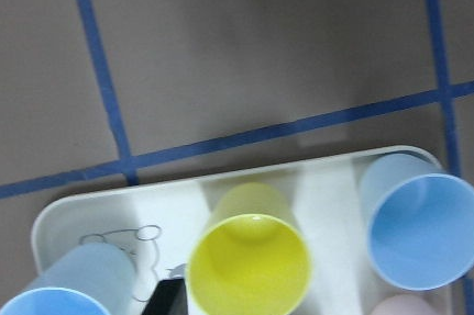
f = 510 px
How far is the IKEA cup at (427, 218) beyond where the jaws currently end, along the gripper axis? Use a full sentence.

Only counting the approach direction, the IKEA cup at (427, 218) is forward of the fingertip plane by 0.203 m.

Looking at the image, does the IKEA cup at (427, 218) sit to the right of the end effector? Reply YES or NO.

YES

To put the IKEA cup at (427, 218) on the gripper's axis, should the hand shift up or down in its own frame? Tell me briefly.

Move down.

